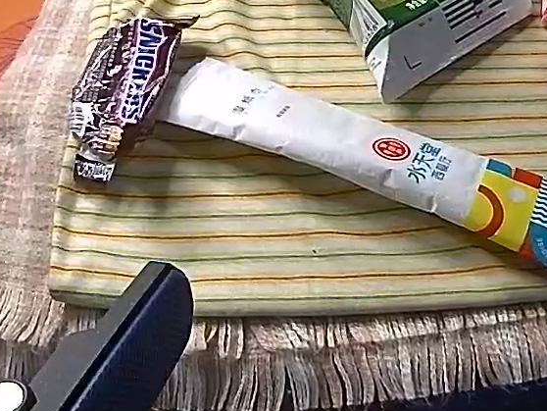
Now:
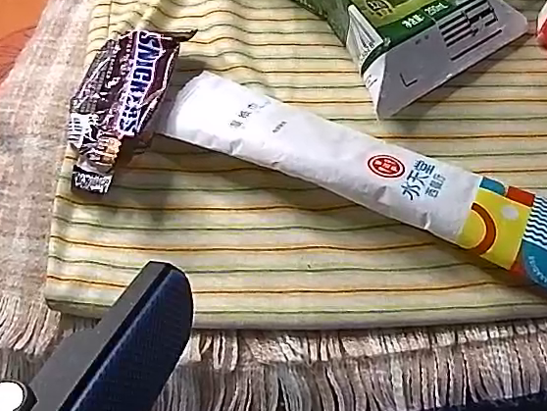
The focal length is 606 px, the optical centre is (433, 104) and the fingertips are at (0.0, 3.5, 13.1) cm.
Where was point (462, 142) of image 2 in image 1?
[467, 125]
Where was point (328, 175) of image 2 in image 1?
[333, 159]
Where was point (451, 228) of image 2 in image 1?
[458, 210]
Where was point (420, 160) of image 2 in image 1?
[425, 142]
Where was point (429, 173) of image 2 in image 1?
[435, 155]
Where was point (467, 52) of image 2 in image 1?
[471, 34]
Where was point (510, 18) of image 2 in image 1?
out of view
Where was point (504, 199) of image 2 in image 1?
[511, 181]
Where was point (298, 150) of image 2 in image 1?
[302, 135]
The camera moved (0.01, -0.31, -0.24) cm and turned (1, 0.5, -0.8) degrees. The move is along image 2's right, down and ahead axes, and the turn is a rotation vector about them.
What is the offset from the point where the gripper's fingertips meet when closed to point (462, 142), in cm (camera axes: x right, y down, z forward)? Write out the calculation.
In image 1: (467, 125)
Lens distortion: small
Corrected for the turn = (467, 125) rotated by (-1, -0.5, 0.8) degrees = (461, 136)
Shift in y = 136 − 142 = -6 px, too small to triangulate
Estimated depth ≈ 26.5 cm
Right of the camera = (x − centre x) × depth / focal length = (462 − 433) × 26.5 / 606 = 1.3 cm
Down from the camera = (y − centre y) × depth / focal length = (142 − 104) × 26.5 / 606 = 1.7 cm
From the fingertips = (right, down, depth) − fingertips = (1.3, 1.7, 26.5) − (0.0, 3.5, 13.1) = (1.3, -1.8, 13.4) cm
Between the fingers? no
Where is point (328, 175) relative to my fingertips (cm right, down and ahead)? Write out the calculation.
In image 1: (333, 159)
Lens distortion: small
Corrected for the turn = (333, 159) rotated by (-1, -0.5, 0.8) degrees = (327, 168)
Shift in y = 168 − 175 = -7 px, too small to triangulate
Estimated depth ≈ 22.7 cm
Right of the camera = (x − centre x) × depth / focal length = (328 − 433) × 22.7 / 606 = -3.9 cm
Down from the camera = (y − centre y) × depth / focal length = (175 − 104) × 22.7 / 606 = 2.7 cm
From the fingertips = (right, down, depth) − fingertips = (-3.9, 2.7, 22.7) − (0.0, 3.5, 13.1) = (-3.9, -0.8, 9.6) cm
Between the fingers? no
